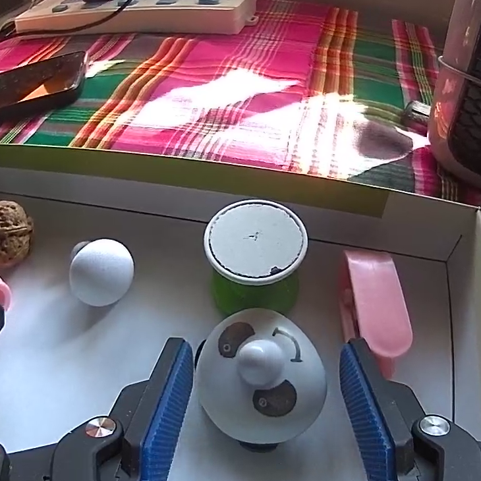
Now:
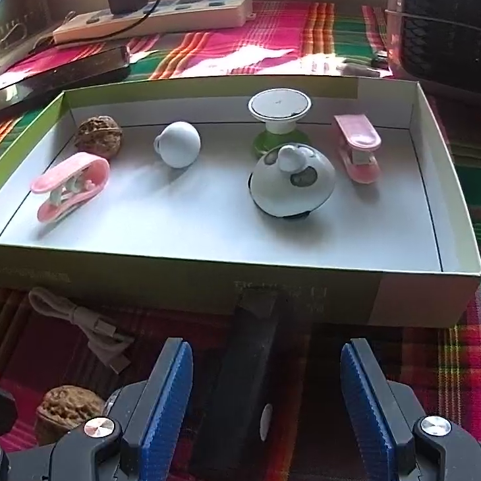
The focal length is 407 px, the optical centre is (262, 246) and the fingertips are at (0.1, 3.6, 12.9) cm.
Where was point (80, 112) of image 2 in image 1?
out of view
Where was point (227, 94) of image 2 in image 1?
[186, 184]
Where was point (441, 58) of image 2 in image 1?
out of view
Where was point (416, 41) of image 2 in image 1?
[478, 119]
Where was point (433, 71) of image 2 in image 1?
out of view
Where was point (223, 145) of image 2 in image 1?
[169, 268]
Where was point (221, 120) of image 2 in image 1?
[174, 216]
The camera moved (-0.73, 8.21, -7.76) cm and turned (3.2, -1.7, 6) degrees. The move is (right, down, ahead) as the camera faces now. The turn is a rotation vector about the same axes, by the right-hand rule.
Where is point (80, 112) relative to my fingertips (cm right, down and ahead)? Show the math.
Match in image 1: out of view, so can't triangulate
Depth by eye ≈ 26.0 cm
Right of the camera ≈ -13.1 cm
Down from the camera ≈ -9.7 cm
From the fingertips = (right, down, depth) - fingertips = (-13.1, -9.7, 26.0) - (0.1, 3.6, 12.9) = (-13.2, -13.3, 13.1) cm
Between the fingers? no
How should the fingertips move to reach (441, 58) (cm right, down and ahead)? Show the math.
Match in image 1: out of view, so can't triangulate
Depth by eye ≈ 24.3 cm
Right of the camera ≈ 12.6 cm
Down from the camera ≈ -13.2 cm
From the fingertips = (right, down, depth) - fingertips = (12.6, -13.2, 24.3) - (0.1, 3.6, 12.9) = (12.5, -16.8, 11.4) cm
Between the fingers? no
